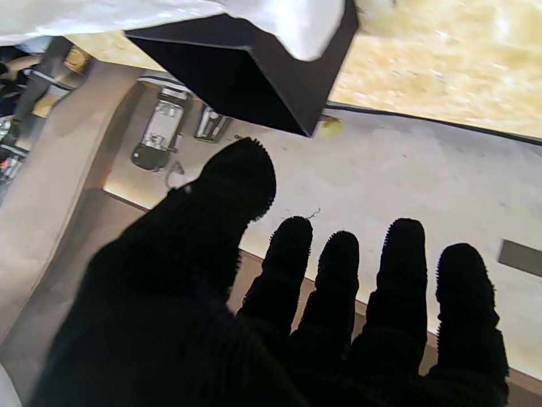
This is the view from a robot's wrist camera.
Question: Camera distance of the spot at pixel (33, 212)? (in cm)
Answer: Looks like 88.2 centimeters.

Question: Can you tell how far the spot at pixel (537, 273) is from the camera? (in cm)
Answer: About 41.0 centimeters from the camera.

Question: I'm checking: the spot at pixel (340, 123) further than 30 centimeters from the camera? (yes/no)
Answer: yes

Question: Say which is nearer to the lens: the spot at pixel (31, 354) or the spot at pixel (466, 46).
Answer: That's the spot at pixel (466, 46).

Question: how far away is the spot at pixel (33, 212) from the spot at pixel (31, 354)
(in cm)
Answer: The distance is about 37.0 centimeters.

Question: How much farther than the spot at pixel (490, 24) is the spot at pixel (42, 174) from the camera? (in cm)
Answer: The spot at pixel (42, 174) sits 62.7 centimeters further back.

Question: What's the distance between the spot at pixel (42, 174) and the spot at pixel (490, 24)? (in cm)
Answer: That's roughly 105.7 centimeters.

